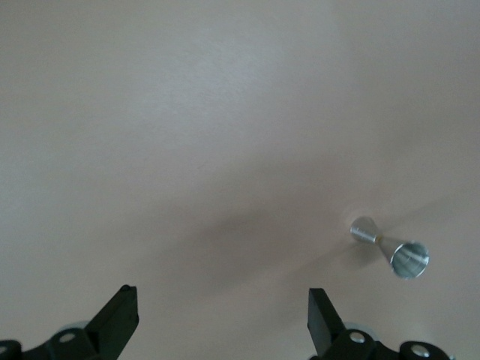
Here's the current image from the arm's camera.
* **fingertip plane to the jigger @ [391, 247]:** 0.188 m.
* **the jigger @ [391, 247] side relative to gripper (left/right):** Right.
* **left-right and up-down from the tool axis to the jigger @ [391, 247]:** Right: 0.193 m, then down: 0.034 m.
